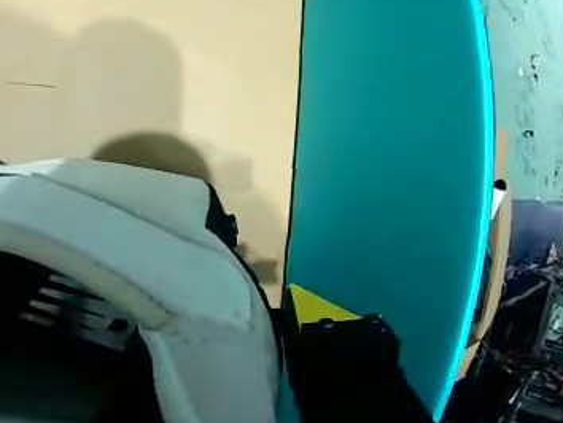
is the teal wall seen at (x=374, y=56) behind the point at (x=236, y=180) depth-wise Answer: No.
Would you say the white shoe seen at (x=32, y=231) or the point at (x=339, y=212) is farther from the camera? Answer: point at (x=339, y=212)
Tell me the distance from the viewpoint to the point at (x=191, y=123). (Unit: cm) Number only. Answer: 18.2
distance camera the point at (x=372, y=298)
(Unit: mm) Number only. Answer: 144
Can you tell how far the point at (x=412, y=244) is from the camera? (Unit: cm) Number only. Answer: 12.4
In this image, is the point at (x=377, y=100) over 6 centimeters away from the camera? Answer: Yes.
